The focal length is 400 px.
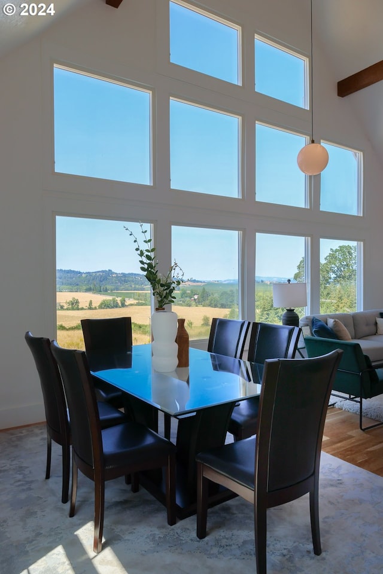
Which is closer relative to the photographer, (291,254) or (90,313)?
(90,313)

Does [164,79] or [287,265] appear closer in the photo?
[164,79]

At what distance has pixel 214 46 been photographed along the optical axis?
5.11m

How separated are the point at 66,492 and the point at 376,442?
2428 mm

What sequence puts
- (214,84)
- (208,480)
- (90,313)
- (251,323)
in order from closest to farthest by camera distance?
(208,480) → (251,323) → (90,313) → (214,84)

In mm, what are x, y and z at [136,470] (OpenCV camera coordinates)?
(-272, 914, 1972)

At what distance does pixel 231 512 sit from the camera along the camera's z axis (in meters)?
2.23

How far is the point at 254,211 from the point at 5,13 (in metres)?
3.58

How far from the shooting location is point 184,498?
2.25 meters

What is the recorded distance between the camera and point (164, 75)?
15.1 feet

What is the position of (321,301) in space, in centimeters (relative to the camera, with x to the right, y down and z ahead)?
(210, 23, 640)

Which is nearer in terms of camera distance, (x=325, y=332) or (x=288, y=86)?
(x=325, y=332)

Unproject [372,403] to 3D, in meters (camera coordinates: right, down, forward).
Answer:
(1.92, 1.24, 4.21)

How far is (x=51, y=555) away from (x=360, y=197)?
22.8 ft

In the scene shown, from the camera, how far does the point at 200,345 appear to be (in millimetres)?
4930

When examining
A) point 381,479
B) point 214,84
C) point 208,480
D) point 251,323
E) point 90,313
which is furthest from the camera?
point 214,84

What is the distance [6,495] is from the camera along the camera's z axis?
7.97 ft

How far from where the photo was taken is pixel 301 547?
1.93 m

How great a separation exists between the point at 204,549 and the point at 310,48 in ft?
22.2

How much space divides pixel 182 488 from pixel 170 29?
489cm

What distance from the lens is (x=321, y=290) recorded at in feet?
21.0

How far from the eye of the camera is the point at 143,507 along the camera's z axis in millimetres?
2283

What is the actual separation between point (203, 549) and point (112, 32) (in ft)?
15.5
